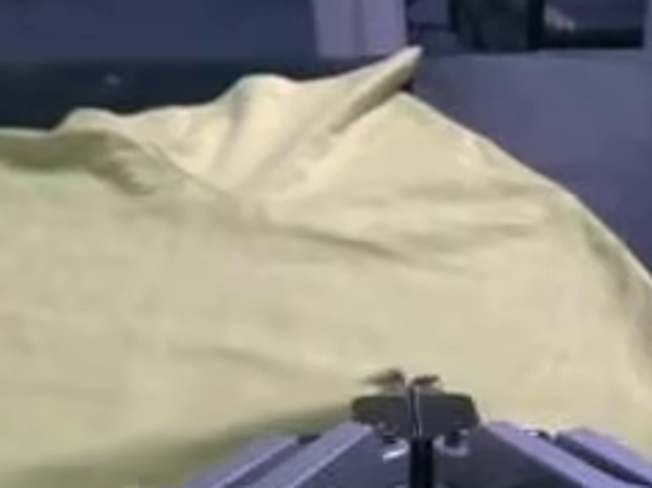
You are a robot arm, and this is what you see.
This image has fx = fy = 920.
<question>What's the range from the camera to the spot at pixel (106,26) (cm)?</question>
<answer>278.9</answer>
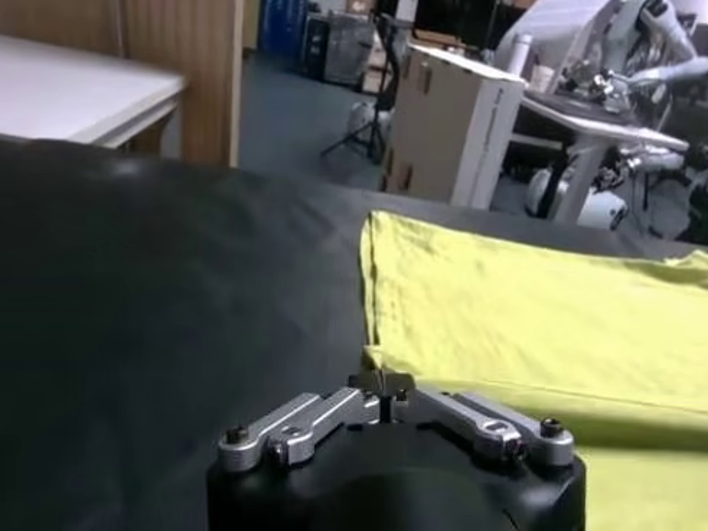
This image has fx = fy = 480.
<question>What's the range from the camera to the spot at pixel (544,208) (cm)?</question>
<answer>241.3</answer>
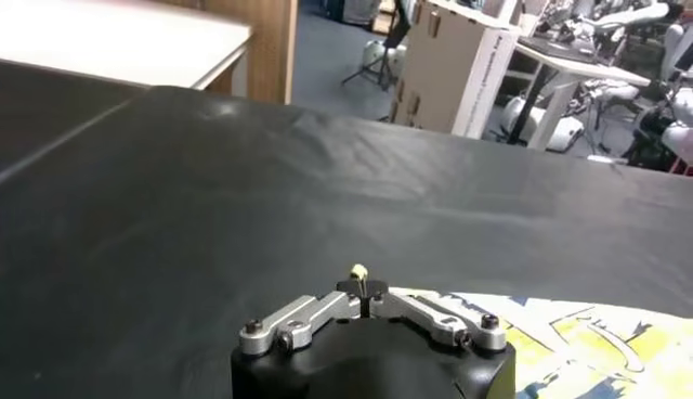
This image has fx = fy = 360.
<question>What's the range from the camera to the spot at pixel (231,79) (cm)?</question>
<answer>99.6</answer>
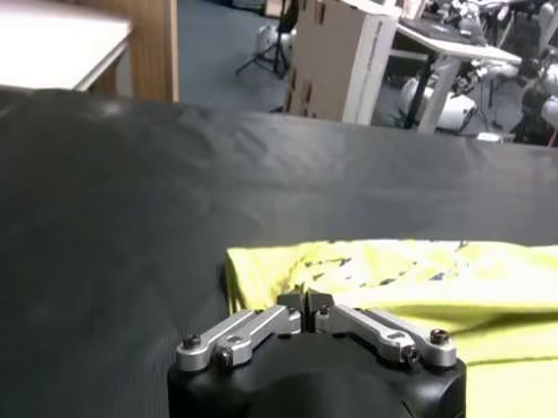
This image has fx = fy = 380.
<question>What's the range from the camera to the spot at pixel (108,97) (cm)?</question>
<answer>53.9</answer>
